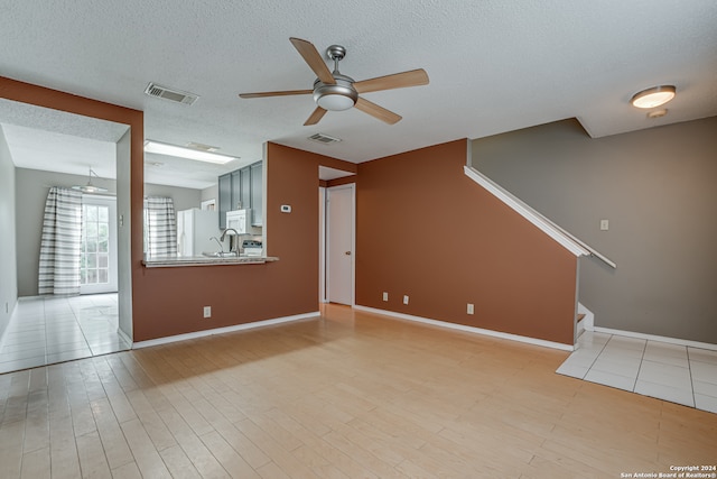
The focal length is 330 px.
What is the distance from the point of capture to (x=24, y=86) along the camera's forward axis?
2.71 metres

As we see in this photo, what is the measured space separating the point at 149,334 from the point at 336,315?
2432mm

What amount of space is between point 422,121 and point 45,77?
3.39 metres

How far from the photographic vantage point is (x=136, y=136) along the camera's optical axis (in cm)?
330

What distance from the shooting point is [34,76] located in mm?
2621

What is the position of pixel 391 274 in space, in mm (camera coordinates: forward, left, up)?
(5098, -514, -541)

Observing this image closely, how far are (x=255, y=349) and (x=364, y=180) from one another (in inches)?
126

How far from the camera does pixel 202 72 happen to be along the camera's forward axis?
8.49 feet

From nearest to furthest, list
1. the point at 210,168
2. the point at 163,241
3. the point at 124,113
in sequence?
the point at 124,113
the point at 210,168
the point at 163,241

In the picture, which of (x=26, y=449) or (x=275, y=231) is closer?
(x=26, y=449)

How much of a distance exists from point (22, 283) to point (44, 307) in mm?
1373

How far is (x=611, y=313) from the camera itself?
4.12 m

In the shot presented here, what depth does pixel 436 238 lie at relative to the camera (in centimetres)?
457

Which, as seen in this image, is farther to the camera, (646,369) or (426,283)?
(426,283)

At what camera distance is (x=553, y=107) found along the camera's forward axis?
320 centimetres

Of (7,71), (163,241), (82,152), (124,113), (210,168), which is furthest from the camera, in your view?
(163,241)

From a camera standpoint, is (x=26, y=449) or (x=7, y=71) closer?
(x=26, y=449)

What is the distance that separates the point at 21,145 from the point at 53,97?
2.76 meters

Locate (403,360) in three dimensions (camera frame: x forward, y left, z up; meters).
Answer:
(3.13, -0.43, -1.16)

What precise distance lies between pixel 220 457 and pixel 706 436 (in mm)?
2765

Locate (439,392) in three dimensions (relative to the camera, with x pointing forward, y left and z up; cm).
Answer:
(247, -61, -115)

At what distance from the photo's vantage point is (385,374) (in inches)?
110

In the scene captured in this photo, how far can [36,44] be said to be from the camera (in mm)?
2189
